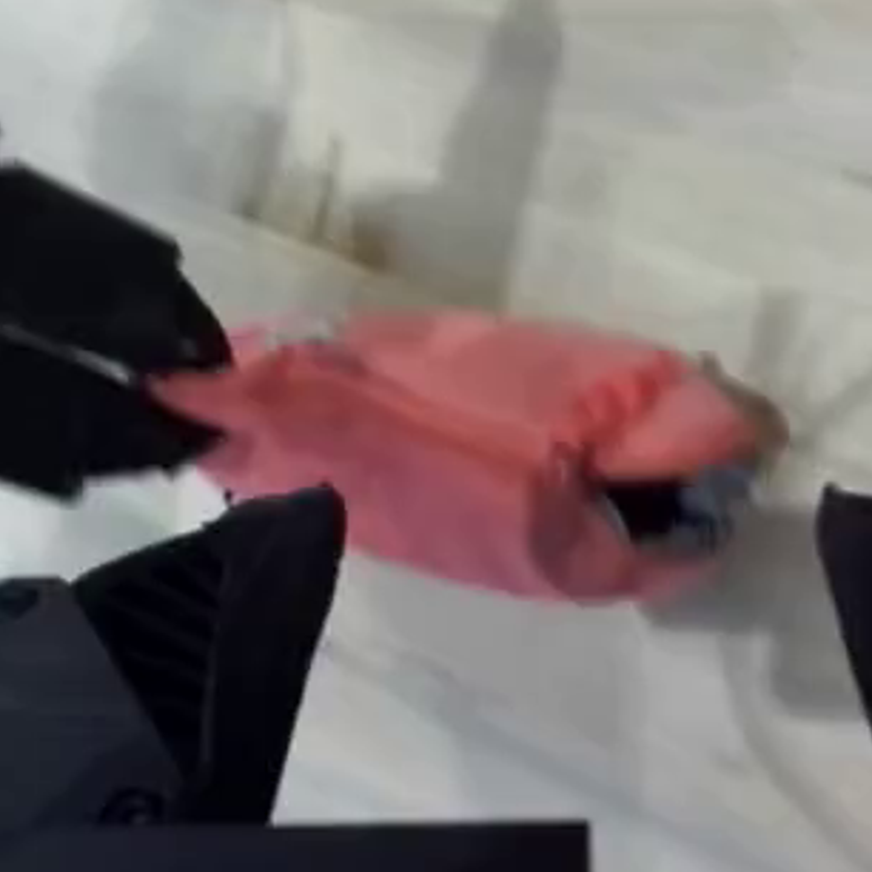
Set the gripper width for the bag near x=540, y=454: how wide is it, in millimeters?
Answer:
Just about 94 mm.
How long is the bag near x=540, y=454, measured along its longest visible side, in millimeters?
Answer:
My estimate is 186 mm.
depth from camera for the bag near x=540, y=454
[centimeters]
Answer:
About 31.0 cm from the camera.
